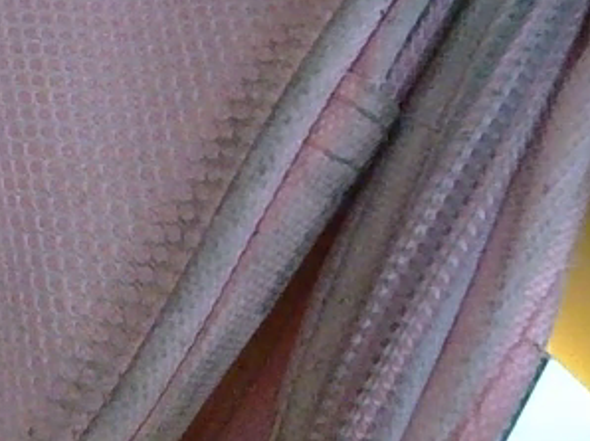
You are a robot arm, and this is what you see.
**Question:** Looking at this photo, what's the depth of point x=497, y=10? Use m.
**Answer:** 0.076 metres from the camera.

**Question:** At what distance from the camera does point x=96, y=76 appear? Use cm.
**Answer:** Roughly 9.1 centimetres from the viewpoint.

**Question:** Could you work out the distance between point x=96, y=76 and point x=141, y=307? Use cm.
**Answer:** Around 2.8 centimetres, point to point.

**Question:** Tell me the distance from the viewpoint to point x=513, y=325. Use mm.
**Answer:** 72 millimetres from the camera.

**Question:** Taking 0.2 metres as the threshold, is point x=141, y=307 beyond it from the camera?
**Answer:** No

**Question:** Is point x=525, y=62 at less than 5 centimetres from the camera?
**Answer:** No

